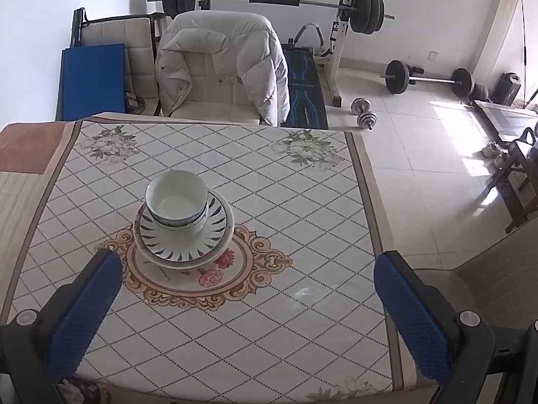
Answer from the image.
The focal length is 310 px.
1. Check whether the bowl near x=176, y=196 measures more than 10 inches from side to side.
no
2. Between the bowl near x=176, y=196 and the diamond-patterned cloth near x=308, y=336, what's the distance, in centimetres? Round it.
distance from the bowl near x=176, y=196 to the diamond-patterned cloth near x=308, y=336 is roughly 37 centimetres
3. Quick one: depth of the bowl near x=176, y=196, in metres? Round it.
Relative to the camera, the bowl near x=176, y=196 sits at a depth of 0.59 metres.
